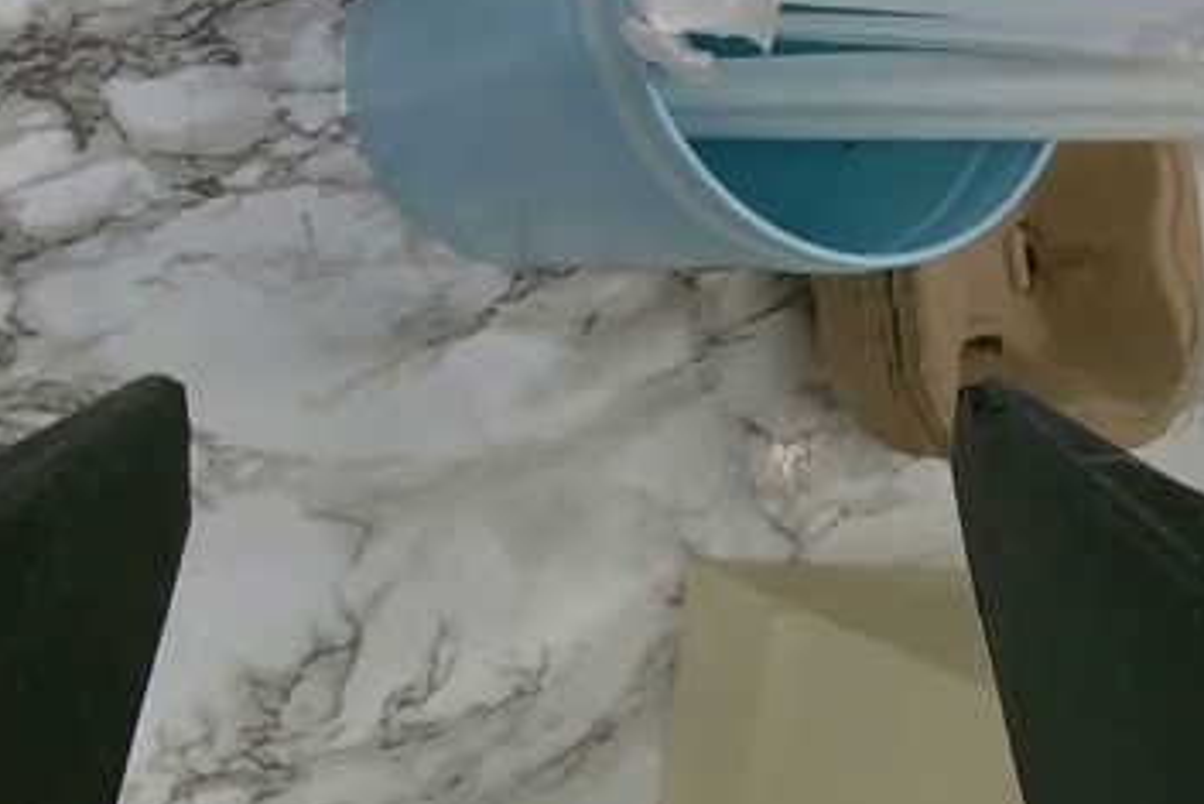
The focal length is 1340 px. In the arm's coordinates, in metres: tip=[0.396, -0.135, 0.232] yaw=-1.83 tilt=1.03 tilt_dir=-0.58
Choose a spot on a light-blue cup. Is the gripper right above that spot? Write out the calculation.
Light-blue cup: at (501, 56)
Where the gripper would land: (215, 372)
Offset right in the picture ~ 0.033 m
Offset up in the picture ~ 0.063 m
Picture right, in the arm's axes = (cos(yaw), sin(yaw)) = (cos(-1.83), sin(-1.83)) = (-0.256, -0.967)
Picture up, in the arm's axes = (-sin(yaw), cos(yaw)) = (0.967, -0.256)
Move = offset right * picture right + offset up * picture up = 0.033 * (-0.256, -0.967) + 0.063 * (0.967, -0.256) = (0.052, -0.048) m
Target = tip + move = (0.396, -0.135) + (0.052, -0.048) = (0.448, -0.183) m
Distance to move = sqrt(0.052**2 + (-0.048)**2) = 0.071 m
Lined up (within 0.02 m)? 0.071 >= 0.02, so no
